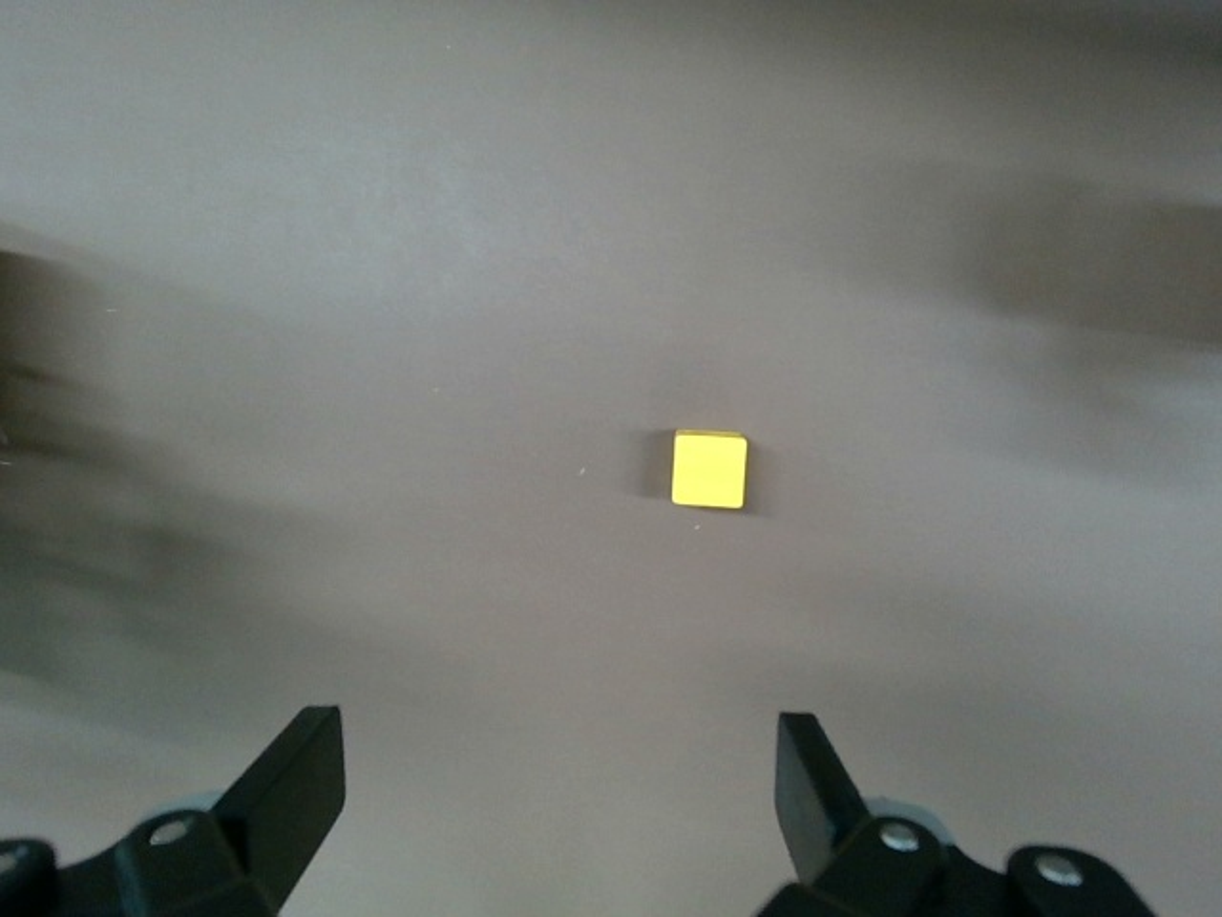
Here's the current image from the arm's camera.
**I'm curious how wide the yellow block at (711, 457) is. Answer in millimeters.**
About 49 mm, judging by the image.

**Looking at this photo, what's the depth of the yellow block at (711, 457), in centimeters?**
It's roughly 51.7 cm from the lens.

